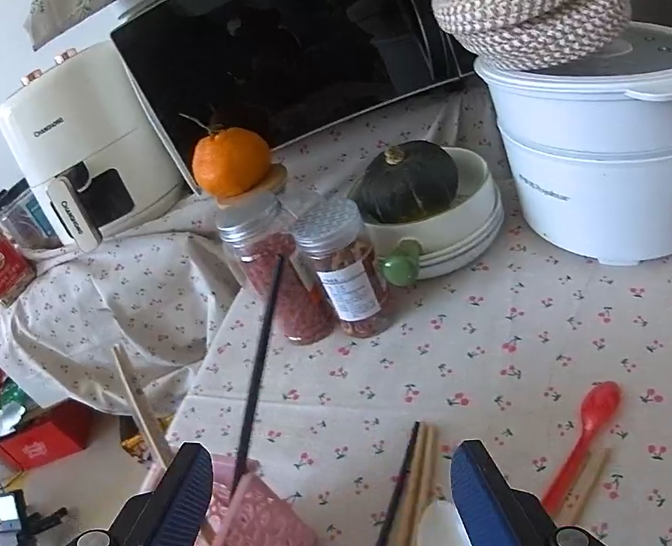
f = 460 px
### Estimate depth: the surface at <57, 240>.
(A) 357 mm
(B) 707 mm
(B) 707 mm

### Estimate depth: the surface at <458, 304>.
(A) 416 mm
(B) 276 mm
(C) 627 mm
(A) 416 mm

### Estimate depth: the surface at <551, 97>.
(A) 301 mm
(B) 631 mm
(A) 301 mm

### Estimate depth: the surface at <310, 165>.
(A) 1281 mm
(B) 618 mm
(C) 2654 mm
(B) 618 mm

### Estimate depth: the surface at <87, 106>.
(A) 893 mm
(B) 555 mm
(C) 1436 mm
(B) 555 mm

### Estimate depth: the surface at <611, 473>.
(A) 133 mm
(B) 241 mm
(B) 241 mm

